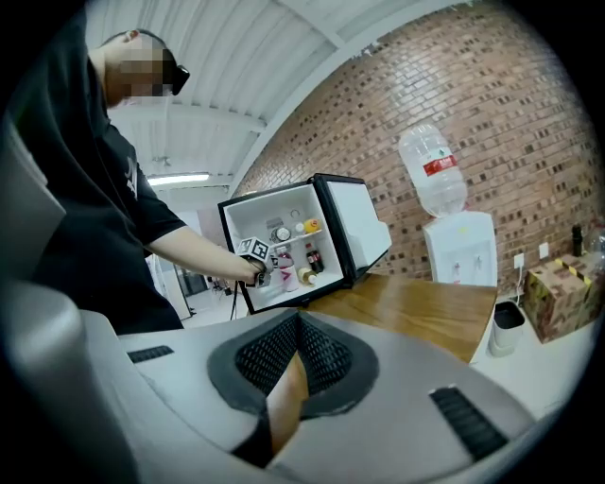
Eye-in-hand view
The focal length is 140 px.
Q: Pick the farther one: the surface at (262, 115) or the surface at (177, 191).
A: The surface at (177, 191).
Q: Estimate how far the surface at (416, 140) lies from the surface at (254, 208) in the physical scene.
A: 84.5 centimetres.
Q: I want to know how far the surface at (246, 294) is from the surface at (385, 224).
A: 76.8 centimetres.
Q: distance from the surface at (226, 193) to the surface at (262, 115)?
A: 234.0 centimetres.
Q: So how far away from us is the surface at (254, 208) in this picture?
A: 62.1 centimetres.
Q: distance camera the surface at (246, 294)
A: 50.7 centimetres.
